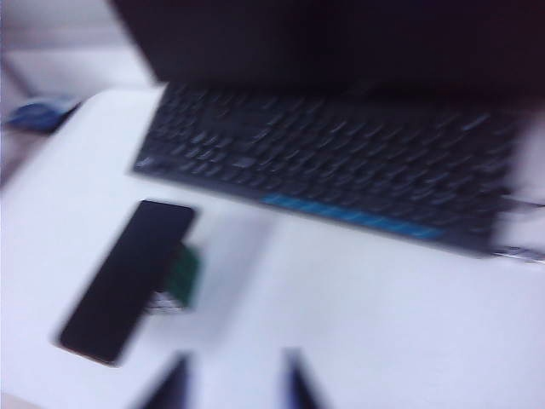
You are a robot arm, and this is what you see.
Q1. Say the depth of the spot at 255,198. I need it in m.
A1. 0.434 meters

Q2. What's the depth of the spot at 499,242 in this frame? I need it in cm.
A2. 34.3 centimeters

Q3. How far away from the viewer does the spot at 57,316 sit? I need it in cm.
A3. 42.4 centimeters

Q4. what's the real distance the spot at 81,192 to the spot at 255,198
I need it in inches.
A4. 10.6 inches

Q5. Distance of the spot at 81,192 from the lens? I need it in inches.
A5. 21.2 inches

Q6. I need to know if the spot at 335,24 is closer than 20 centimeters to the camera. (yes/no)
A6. No

